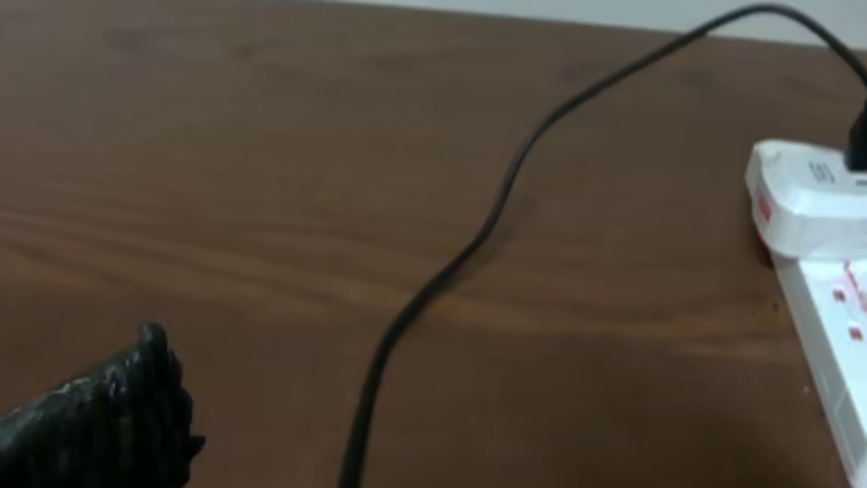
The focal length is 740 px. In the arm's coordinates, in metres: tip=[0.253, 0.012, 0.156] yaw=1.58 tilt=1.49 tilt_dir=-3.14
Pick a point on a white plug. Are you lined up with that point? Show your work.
White plug: at (834, 215)
Where the gripper would land if it went straight down: below the picture
Offset right in the picture ≈ 0.139 m
Offset up in the picture ≈ 0.202 m
Picture right, in the arm's axes = (cos(yaw), sin(yaw)) = (cos(1.58), sin(1.58)) = (-0.009, 1.000)
Picture up, in the arm's axes = (-sin(yaw), cos(yaw)) = (-1.000, -0.009)
Move = offset right × picture right + offset up × picture up = 0.139 × (-0.009, 1.000) + 0.202 × (-1.000, -0.009) = (-0.203, 0.137) m
Target = tip + move = (0.253, 0.012) + (-0.203, 0.137) = (0.050, 0.149) m
Distance to move = √((-0.203)² + 0.137²) = 0.245 m
Lined up (within 0.02 m)? 0.245 ≥ 0.02, so no
